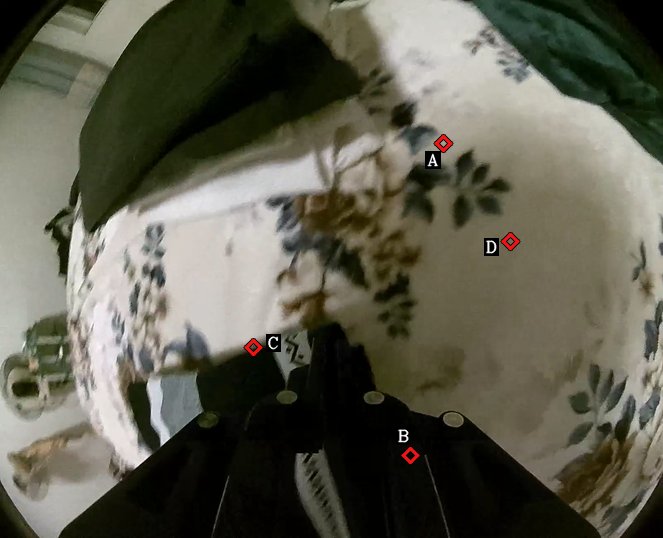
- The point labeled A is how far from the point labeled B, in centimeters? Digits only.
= 15.9
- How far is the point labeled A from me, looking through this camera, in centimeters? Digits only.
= 12.7
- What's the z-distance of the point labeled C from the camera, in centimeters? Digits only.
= 17.8
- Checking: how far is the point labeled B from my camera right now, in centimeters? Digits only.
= 5.7
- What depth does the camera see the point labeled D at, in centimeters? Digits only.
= 11.4
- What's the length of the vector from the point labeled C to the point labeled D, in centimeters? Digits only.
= 18.1
